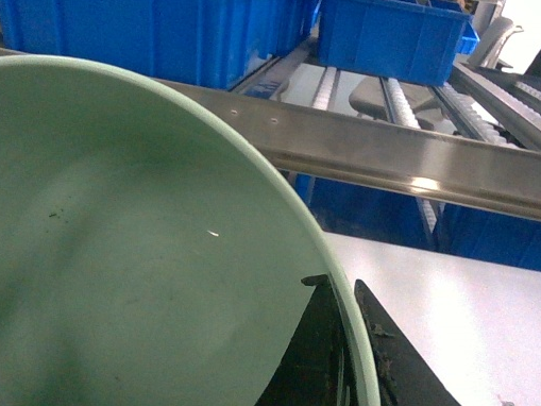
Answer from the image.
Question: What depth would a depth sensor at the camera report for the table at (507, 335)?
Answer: 538 mm

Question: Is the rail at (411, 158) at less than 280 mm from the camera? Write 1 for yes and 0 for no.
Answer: 0

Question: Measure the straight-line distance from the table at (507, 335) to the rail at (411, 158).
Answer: 266 mm

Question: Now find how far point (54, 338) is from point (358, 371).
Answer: 89 mm

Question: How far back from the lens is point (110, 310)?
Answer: 122 mm

